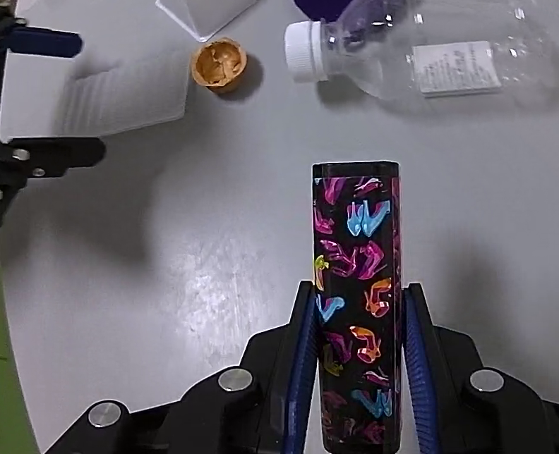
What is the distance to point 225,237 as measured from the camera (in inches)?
8.66

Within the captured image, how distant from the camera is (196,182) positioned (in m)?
0.235

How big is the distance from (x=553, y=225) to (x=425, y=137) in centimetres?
7.8

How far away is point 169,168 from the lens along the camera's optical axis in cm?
24.3

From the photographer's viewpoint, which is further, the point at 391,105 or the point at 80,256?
the point at 80,256

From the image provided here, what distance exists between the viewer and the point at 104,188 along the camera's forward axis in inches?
9.98

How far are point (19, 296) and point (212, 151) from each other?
166 mm

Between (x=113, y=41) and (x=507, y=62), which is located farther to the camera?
(x=113, y=41)

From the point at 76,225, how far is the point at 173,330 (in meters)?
0.098

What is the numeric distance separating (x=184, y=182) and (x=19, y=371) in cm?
17.0

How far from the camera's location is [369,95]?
0.221 meters

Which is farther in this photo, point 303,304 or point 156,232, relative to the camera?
point 156,232

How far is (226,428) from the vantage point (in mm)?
72

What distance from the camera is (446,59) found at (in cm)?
21.3

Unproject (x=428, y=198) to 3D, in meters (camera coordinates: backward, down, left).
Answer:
(-0.196, -0.013, -0.070)

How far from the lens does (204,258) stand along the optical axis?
0.220m

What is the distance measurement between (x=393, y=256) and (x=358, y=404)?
0.135 ft

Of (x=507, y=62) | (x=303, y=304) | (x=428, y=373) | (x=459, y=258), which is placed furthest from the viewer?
(x=507, y=62)

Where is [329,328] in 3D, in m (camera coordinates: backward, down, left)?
(-0.107, 0.025, -0.012)

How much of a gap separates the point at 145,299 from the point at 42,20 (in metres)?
0.314

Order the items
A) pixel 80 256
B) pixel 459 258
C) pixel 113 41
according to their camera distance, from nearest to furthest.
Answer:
pixel 459 258
pixel 80 256
pixel 113 41

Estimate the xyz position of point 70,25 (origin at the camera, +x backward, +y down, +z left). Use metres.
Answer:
(-0.326, -0.171, 0.195)

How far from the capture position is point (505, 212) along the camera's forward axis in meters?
0.183
